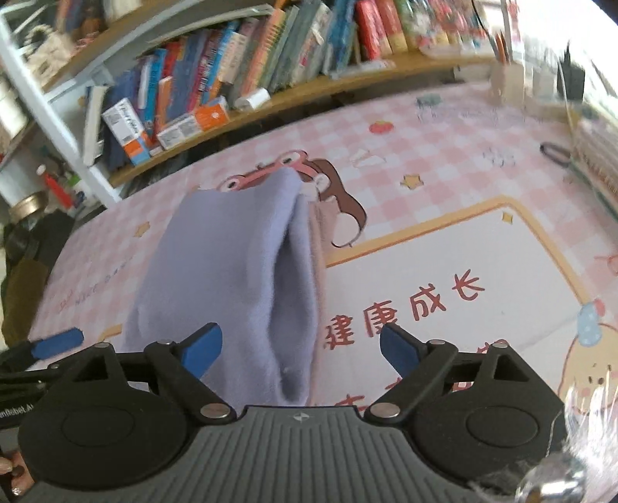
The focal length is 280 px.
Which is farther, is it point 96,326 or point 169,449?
point 96,326

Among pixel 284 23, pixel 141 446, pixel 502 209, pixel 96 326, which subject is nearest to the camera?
pixel 141 446

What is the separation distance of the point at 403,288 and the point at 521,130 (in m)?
0.314

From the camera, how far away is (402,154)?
1.057 ft

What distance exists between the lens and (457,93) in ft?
1.271

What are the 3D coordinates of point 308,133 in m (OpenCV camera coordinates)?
(0.015, -0.195, 0.428)

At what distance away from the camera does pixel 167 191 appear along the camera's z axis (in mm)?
471

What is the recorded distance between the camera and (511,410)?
4.5 centimetres

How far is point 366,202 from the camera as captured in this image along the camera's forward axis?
0.951ft

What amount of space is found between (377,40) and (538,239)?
477 mm

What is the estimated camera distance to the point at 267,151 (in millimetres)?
431

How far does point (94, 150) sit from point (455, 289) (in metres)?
0.625

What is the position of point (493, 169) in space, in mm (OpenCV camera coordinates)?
(219, -98, 260)

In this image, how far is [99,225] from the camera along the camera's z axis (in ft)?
1.692

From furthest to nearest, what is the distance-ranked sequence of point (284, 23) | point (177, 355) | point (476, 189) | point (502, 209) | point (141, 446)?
point (284, 23) > point (476, 189) > point (502, 209) > point (177, 355) > point (141, 446)

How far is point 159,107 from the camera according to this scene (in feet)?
1.598

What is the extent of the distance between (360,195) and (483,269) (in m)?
0.150

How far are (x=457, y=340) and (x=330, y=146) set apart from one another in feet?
0.991

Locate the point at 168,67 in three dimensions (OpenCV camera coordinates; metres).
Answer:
(-0.254, -0.371, 0.432)

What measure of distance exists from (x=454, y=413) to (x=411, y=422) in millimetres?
10

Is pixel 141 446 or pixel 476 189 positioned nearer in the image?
pixel 141 446

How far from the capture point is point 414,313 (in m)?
0.201

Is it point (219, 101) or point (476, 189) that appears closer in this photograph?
point (476, 189)
